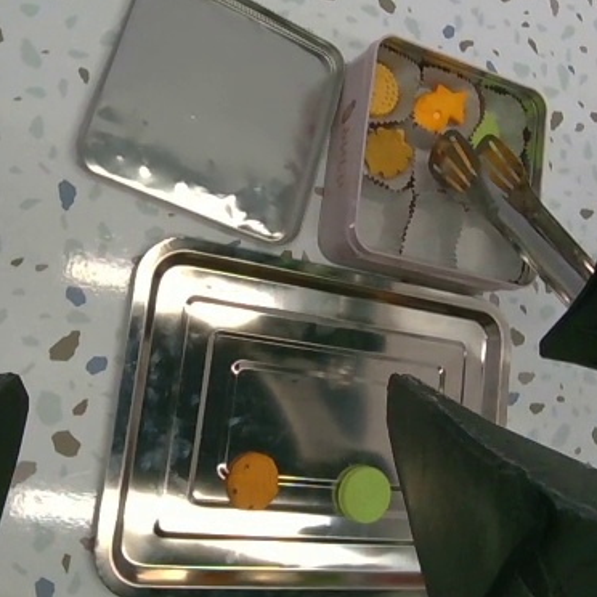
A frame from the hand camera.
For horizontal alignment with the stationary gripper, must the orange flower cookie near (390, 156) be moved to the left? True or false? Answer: true
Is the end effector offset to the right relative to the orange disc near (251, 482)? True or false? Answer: false
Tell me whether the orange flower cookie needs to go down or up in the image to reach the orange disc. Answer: down
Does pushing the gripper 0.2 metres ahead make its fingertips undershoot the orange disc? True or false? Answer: false
